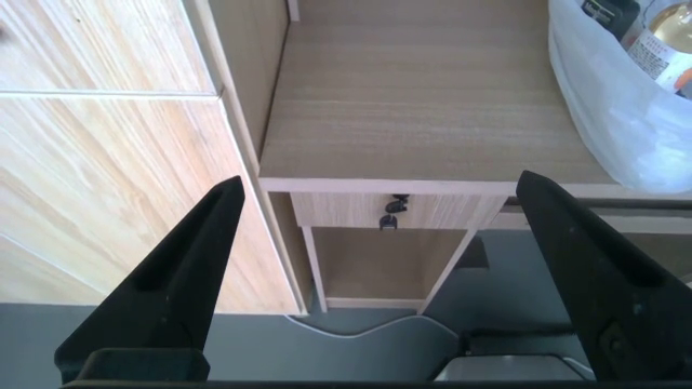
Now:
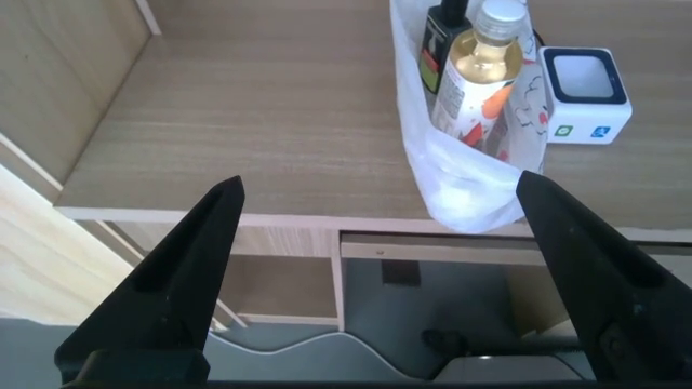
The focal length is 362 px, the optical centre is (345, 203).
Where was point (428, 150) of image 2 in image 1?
[649, 115]
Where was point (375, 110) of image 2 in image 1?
[527, 89]
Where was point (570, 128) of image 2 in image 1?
out of view
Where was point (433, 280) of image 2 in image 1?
[500, 264]
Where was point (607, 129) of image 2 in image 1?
out of view
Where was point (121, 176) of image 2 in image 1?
[312, 150]
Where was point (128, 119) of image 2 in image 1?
[298, 98]
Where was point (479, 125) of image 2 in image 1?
hidden
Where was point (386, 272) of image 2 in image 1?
hidden
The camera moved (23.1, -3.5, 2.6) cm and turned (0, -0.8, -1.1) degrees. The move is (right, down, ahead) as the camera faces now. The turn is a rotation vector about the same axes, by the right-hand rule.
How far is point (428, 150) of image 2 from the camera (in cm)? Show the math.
Match in image 1: (649, 115)
Lens distortion: small
With the camera's turn undone = (649, 115) rotated by (0, 0.8, 1.1) degrees = (659, 120)
Disparity in x = 659 - 428 = 231 px
Pixels from centre = 659 - 345 = 314 px
Depth = (focal length × move right - pixels from centre × move ahead) / disparity = (362 × 23.1 - 314 × 2.6) / 231 = (8362.2 - 816.4) / 231 = 7545.8 / 231 = 32.7 cm
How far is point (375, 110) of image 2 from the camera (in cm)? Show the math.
Match in image 1: (527, 89)
Lens distortion: small
With the camera's turn undone = (527, 89) rotated by (0, 0.8, 1.1) degrees = (536, 92)
Disparity in x = 536 - 375 = 161 px
Pixels from centre = 536 - 345 = 191 px
Depth = (focal length × move right - pixels from centre × move ahead) / disparity = (362 × 23.1 - 191 × 2.6) / 161 = (8362.2 - 496.6) / 161 = 7865.6 / 161 = 48.9 cm
